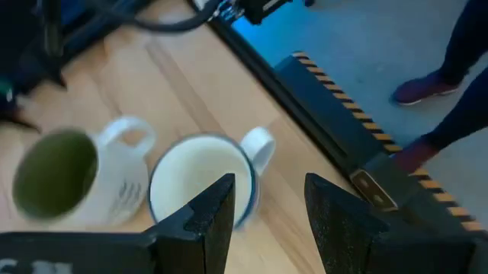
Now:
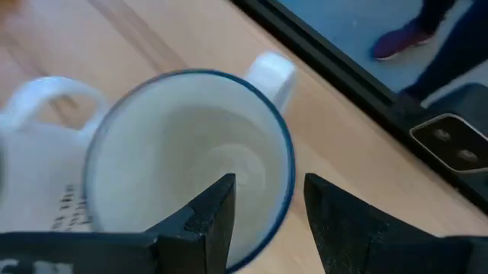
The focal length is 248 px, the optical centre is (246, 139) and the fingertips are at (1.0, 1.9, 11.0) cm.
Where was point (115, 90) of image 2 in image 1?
[159, 125]
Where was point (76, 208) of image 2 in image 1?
[126, 198]
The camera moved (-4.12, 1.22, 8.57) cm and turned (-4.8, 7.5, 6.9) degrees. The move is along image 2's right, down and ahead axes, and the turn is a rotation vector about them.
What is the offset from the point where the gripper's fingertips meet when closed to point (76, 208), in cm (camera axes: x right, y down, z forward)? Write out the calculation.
In image 1: (126, 198)
Lens distortion: small, but there's too little parallax to triangulate reliably
Depth by eye ≈ 16.9 cm
Right of the camera ≈ -11.7 cm
Down from the camera ≈ 4.8 cm
From the fingertips = (right, down, depth) - fingertips = (-11.7, 4.8, 16.9) - (1.0, 1.9, 11.0) = (-12.7, 2.9, 5.9) cm
Would closing now pinch that exact spot? no
